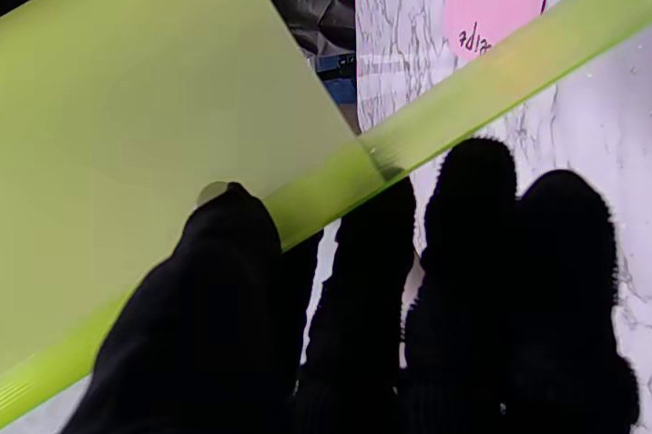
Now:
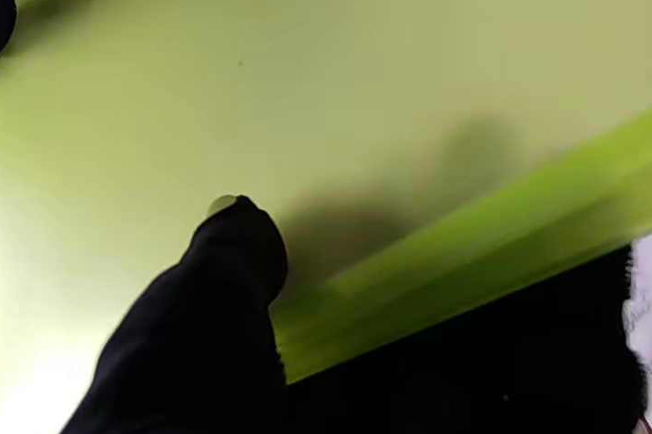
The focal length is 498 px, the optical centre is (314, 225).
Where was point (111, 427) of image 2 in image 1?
on the gripper
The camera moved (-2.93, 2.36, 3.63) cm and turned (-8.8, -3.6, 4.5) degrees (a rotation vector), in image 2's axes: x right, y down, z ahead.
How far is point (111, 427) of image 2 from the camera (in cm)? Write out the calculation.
Same point in image 1: it moves with the camera, so can't triangulate
Estimated depth ≈ 6.6 cm
